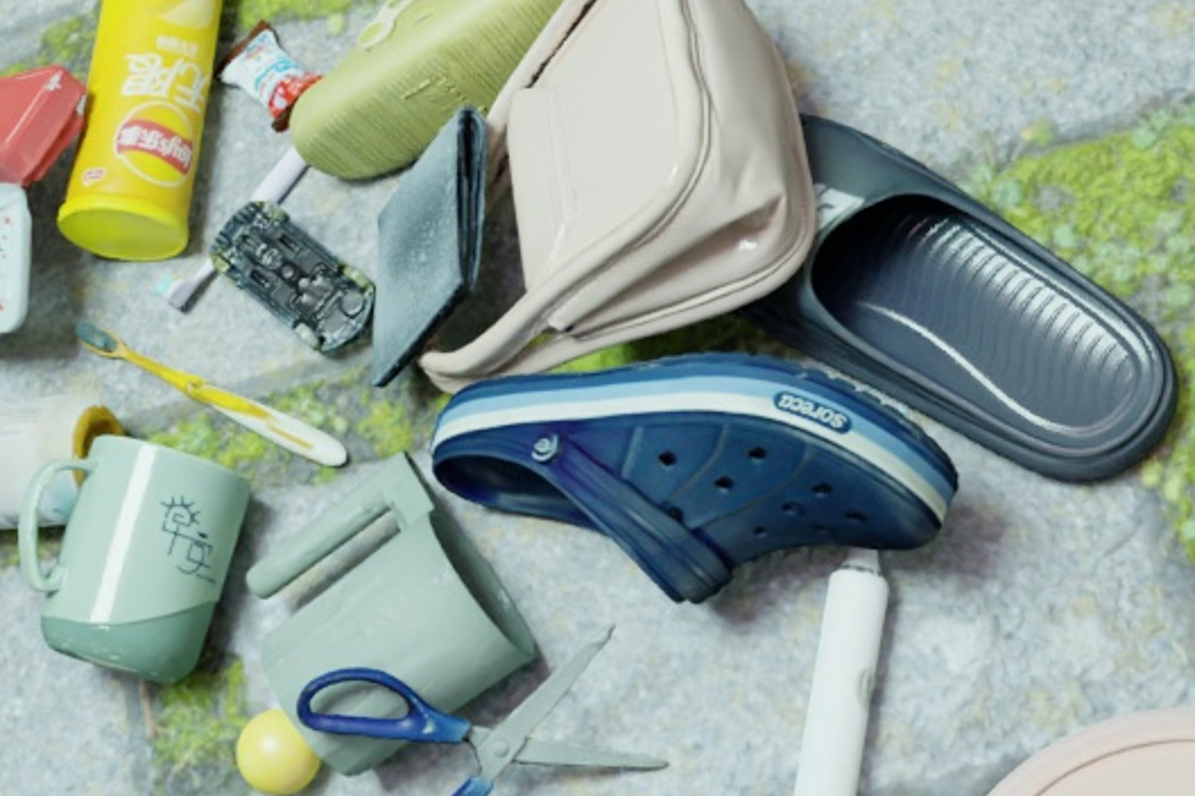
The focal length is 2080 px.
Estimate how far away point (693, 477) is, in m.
0.88
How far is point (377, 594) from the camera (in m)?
0.94
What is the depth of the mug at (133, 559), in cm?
102.9
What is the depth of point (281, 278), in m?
1.09
